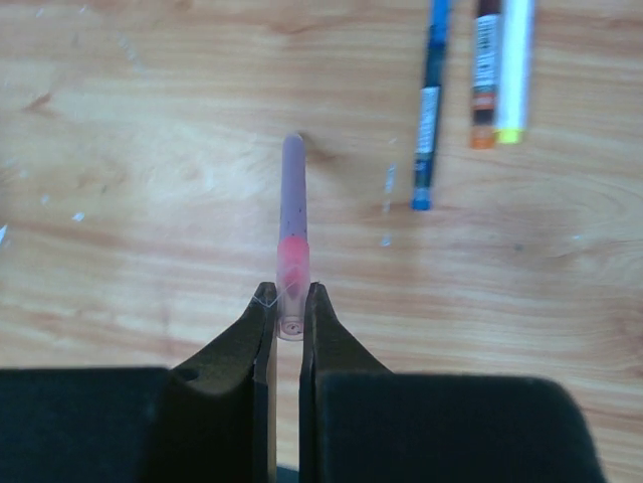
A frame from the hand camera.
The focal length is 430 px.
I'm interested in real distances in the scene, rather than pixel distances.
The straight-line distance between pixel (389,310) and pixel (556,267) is 8.5 cm.
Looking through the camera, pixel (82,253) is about 26.8 cm away.
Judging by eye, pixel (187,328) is 26.1 cm from the camera.
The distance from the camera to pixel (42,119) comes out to 25.8 cm.
